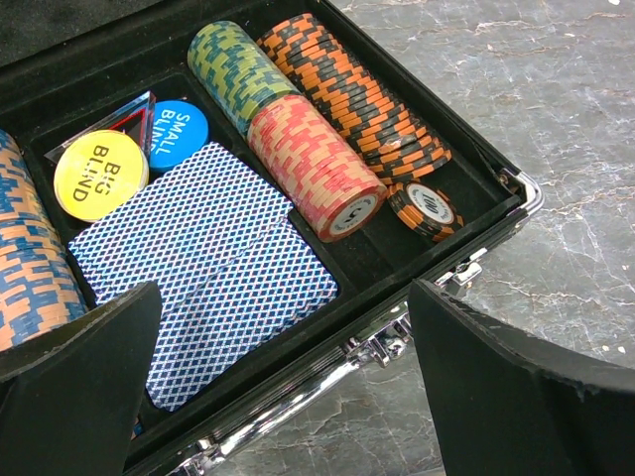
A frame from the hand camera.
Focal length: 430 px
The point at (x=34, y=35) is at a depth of 220mm.
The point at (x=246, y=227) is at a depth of 202mm.
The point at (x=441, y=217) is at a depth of 210mm.
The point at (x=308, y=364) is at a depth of 162mm.
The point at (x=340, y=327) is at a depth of 172mm.
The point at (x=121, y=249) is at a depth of 194mm.
